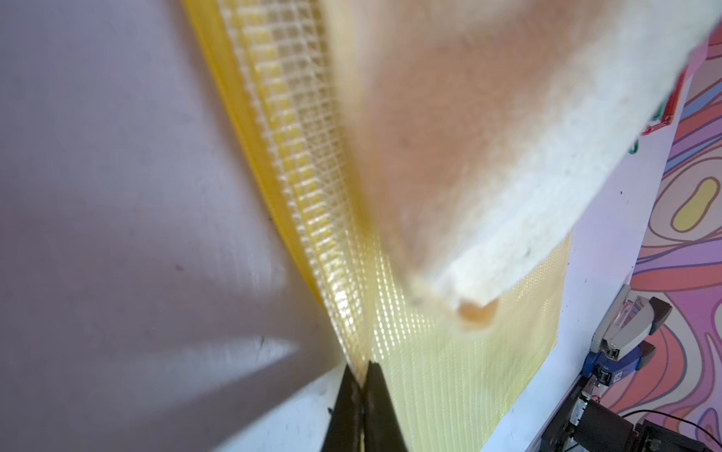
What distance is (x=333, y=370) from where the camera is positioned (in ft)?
0.335

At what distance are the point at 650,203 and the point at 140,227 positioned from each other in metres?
0.656

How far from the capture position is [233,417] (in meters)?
0.082

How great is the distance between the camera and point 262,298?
0.078m

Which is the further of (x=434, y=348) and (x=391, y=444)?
(x=434, y=348)

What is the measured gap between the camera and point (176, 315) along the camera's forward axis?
0.065 metres

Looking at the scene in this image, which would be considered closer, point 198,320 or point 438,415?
point 198,320

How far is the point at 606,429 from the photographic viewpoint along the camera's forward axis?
1.235 ft

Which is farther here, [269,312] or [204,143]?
[269,312]

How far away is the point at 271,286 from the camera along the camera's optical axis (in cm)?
7.9

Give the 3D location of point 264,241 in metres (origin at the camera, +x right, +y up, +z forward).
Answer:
(-0.026, -0.004, 0.073)

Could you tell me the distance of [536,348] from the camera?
0.242m

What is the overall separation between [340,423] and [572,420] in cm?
47.7

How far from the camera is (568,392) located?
1.301 feet

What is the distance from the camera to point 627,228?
0.384 m

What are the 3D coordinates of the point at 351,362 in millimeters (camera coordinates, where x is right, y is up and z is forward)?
(-3, -42, 91)

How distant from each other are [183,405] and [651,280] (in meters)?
0.782

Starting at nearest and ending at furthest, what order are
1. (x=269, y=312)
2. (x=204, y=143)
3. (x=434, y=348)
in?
1. (x=204, y=143)
2. (x=269, y=312)
3. (x=434, y=348)

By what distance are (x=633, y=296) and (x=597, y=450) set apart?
9.79 inches

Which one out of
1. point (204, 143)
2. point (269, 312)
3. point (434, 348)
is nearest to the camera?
point (204, 143)

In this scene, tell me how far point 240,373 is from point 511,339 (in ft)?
0.607

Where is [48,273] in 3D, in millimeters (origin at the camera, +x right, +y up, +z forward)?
(-57, -8, 49)

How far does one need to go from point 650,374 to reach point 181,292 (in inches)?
34.00
